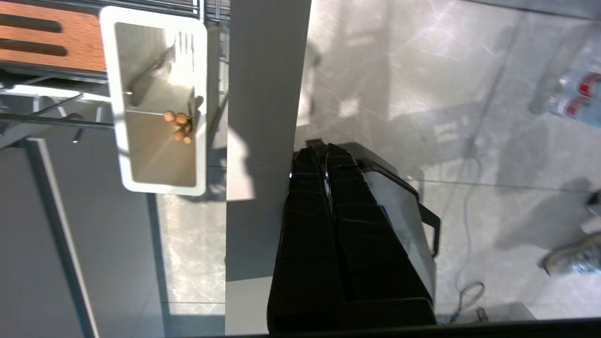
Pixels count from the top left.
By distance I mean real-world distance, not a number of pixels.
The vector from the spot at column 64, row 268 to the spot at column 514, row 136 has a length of 119.9 centimeters.
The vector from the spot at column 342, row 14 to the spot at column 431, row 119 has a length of 40.2 centimeters.
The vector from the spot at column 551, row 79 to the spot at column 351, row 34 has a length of 63.2 centimeters.
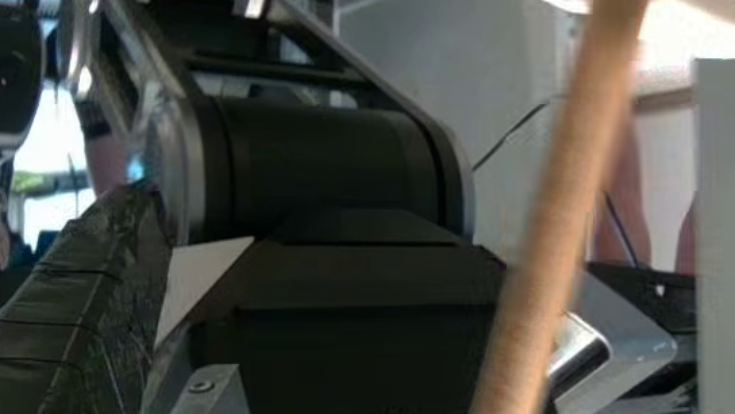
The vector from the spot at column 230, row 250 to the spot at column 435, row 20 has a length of 122.3 centimeters.
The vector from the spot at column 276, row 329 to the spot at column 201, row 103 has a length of 13.9 centimeters.
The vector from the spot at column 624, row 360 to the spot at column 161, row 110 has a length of 28.2 centimeters.
